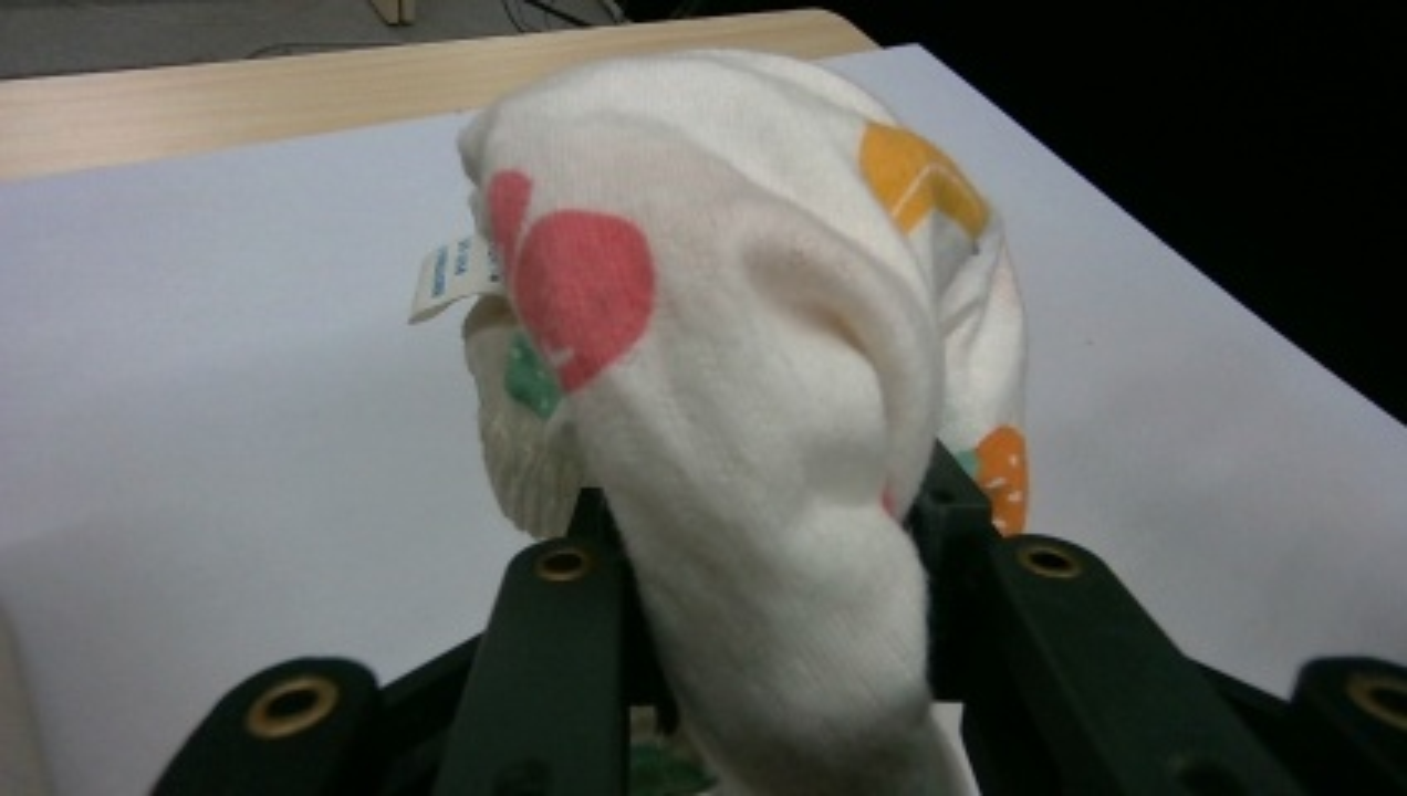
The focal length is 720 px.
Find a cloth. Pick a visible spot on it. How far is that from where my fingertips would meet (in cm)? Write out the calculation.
Where the fingertips would meet: at (764, 446), depth: about 11.4 cm
Cloth: at (754, 330), depth: about 6.4 cm
Forward = object depth - fingertip depth = 6.4 - 11.4 = -5.0 cm
Right of the fingertips: about -0.5 cm
Down from the fingertips: about -1.4 cm
Total distance = sqrt(forward^2 + right^2 + down^2) = sqrt((-5.0)^2 + (-0.5)^2 + (-1.4)^2) = 5.2 cm
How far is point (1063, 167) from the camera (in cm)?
53.6
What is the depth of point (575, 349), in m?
0.06
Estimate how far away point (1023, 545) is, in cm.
7.6
